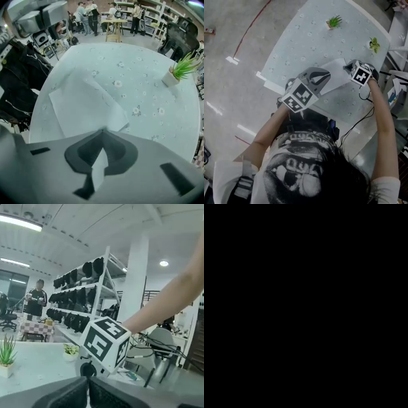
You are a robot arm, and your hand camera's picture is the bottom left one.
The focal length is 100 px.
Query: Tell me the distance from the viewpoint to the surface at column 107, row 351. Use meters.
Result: 0.15 meters.
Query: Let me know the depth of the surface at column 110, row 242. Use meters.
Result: 2.49 meters.
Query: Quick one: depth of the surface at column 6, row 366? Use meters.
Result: 0.17 meters.
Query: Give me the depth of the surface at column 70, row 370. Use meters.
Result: 0.34 meters.
